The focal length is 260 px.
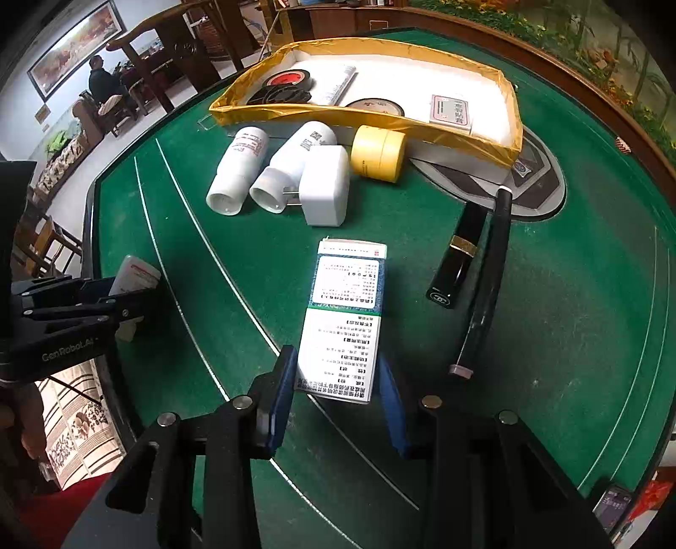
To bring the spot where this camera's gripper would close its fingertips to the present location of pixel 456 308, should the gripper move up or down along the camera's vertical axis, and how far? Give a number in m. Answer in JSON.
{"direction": "up", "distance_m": 0.021}

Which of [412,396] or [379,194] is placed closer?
[412,396]

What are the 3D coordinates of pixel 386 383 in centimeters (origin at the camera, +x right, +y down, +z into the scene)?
(1.9, 3.9, 9.5)

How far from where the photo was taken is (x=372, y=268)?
123 mm

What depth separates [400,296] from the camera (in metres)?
0.152

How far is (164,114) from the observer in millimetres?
1920

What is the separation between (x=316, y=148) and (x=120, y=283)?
0.172m

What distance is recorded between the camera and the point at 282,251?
0.567 ft

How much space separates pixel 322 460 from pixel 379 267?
4.34 inches

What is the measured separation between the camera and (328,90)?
23.0 cm

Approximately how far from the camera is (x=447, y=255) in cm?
14.2

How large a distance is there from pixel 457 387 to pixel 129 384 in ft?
0.774

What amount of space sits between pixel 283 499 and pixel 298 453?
0.116 ft

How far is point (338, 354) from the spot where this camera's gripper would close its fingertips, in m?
0.021

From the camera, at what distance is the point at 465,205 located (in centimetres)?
15.3

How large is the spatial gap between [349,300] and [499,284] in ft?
0.320

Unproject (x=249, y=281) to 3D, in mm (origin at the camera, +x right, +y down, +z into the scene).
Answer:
(-59, -1, 167)

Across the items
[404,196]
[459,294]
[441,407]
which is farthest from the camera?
[404,196]

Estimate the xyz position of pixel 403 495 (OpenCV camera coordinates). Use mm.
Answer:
(37, 120, 107)

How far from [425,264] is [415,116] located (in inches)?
6.25

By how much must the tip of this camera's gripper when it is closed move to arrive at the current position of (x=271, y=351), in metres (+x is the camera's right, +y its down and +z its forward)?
(-0.040, 0.005, 0.019)

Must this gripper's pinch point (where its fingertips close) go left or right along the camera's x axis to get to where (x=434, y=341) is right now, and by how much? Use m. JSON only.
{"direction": "right", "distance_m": 0.055}

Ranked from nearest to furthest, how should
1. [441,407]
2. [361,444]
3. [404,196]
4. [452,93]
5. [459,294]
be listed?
[441,407]
[361,444]
[459,294]
[404,196]
[452,93]

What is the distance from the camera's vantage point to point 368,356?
10.7 centimetres

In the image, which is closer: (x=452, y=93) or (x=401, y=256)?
(x=401, y=256)

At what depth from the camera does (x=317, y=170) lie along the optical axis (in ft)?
0.484

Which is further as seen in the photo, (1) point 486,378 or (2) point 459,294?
(2) point 459,294
